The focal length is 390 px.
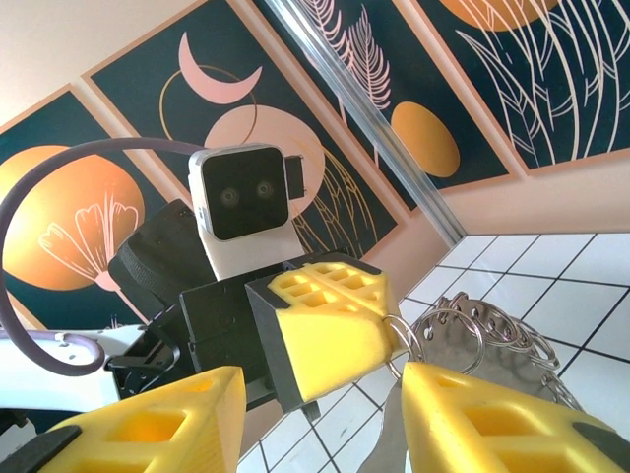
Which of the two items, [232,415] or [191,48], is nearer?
[232,415]

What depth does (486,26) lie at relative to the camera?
0.512m

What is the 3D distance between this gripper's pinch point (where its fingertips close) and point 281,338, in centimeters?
5.1

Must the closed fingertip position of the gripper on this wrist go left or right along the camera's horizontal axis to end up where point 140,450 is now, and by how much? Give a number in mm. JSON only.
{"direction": "left", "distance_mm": 29}

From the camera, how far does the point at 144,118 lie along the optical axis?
0.739 metres

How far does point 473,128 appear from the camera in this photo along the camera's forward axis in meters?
0.658

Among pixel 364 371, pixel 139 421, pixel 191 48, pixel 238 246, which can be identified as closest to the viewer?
pixel 139 421

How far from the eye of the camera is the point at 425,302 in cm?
74.4

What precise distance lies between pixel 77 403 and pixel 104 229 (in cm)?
49.6

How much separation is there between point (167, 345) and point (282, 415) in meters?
0.586

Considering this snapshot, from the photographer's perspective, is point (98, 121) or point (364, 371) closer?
point (364, 371)

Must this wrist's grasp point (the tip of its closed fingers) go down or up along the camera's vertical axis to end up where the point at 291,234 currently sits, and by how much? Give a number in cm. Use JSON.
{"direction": "up", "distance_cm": 3.8}

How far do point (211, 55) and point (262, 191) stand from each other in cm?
69.8

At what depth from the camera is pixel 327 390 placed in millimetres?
134

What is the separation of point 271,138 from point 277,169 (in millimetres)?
640

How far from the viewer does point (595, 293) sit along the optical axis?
479mm

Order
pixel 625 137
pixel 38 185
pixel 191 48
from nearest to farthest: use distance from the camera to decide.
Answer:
pixel 625 137
pixel 38 185
pixel 191 48

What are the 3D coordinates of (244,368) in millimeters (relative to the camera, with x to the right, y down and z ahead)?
(-34, 61, 187)

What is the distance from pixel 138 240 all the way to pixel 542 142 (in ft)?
1.872

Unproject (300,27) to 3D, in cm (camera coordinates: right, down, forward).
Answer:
(-2.9, -44.2, 80.1)

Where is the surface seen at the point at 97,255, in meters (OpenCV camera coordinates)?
(-0.402, 0.028, 0.716)

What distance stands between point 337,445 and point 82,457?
589 millimetres

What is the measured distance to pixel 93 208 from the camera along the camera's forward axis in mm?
713

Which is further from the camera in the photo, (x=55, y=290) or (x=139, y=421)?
(x=55, y=290)

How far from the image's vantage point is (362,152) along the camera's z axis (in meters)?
0.862

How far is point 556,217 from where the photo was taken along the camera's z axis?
644 millimetres

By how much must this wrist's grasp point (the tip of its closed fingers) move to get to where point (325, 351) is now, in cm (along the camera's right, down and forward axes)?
(0.2, 0.3, 4.0)
